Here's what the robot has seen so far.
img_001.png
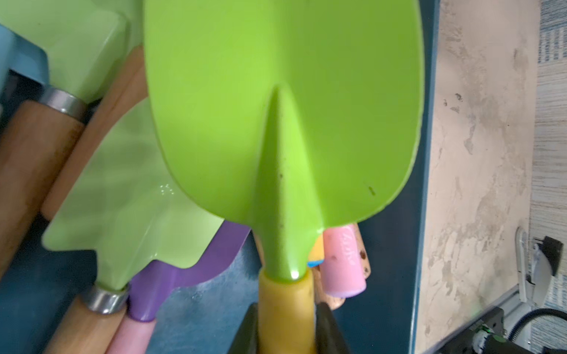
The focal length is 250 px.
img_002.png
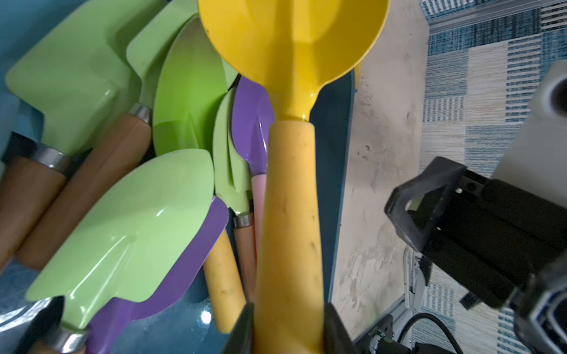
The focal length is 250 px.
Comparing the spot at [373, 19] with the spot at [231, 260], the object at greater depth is the spot at [231, 260].
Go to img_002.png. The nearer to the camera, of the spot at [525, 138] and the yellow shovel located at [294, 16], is the yellow shovel located at [294, 16].
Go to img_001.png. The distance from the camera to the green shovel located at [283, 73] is 2 inches.
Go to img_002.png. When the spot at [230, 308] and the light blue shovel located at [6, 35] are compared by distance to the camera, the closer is the light blue shovel located at [6, 35].
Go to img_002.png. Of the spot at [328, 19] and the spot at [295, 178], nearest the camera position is the spot at [295, 178].
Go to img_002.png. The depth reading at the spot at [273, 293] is 3 inches.
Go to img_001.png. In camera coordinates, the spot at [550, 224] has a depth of 21 inches.
